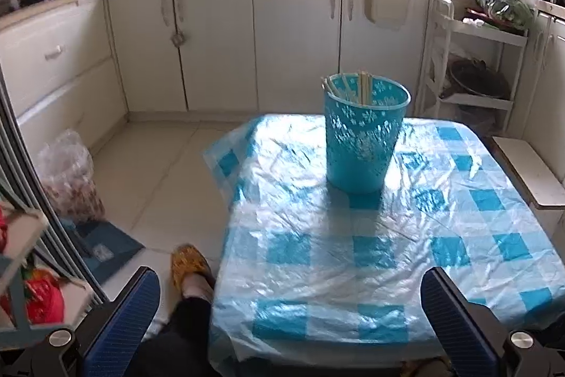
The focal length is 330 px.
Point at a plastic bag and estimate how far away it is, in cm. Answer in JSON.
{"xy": [68, 179], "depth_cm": 88.8}
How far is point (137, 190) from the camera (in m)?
1.228
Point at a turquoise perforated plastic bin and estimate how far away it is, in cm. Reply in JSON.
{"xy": [364, 134], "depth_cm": 44.3}
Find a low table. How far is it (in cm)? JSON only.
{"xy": [396, 269], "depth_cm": 39.3}
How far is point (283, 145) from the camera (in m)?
0.630
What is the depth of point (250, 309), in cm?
34.1
